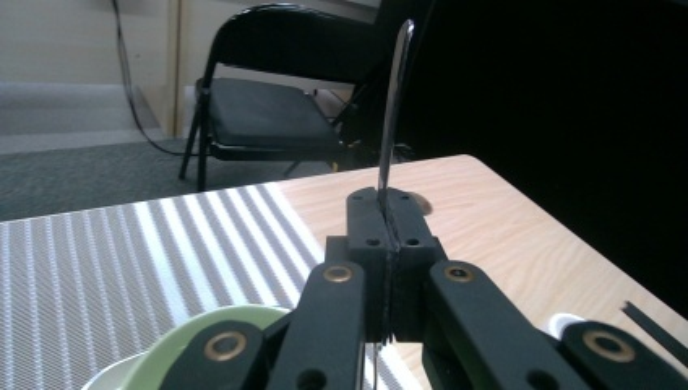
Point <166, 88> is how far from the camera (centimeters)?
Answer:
131.8 cm, roughly.
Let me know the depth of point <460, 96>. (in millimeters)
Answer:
The camera is 1390 mm from point <460, 96>.
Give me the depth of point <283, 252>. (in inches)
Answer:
Point <283, 252> sits about 13.6 in away.
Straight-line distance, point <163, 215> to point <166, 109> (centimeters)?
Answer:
Best guess: 121.7 cm.
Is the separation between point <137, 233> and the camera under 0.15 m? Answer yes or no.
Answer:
no
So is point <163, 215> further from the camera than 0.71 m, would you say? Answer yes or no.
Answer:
no
